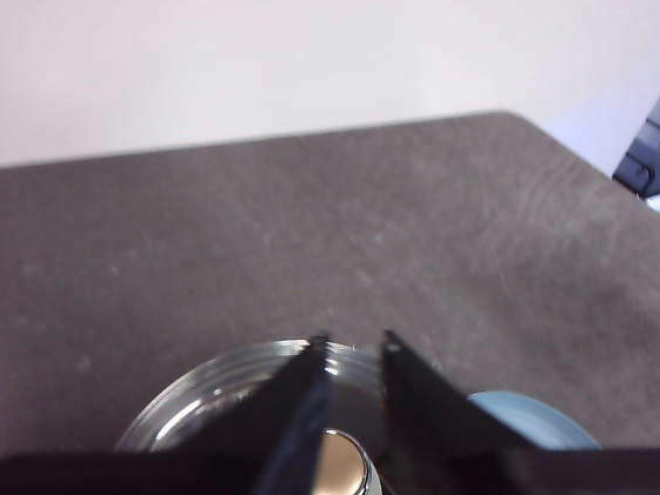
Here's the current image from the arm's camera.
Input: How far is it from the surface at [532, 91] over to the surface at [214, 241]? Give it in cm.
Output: Approx. 89.2 cm.
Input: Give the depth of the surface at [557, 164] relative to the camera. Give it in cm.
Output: Approx. 103.2 cm.
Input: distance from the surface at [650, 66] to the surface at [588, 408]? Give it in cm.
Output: Approx. 119.4 cm.
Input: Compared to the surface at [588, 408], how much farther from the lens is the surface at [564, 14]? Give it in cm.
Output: Approx. 51.2 cm.
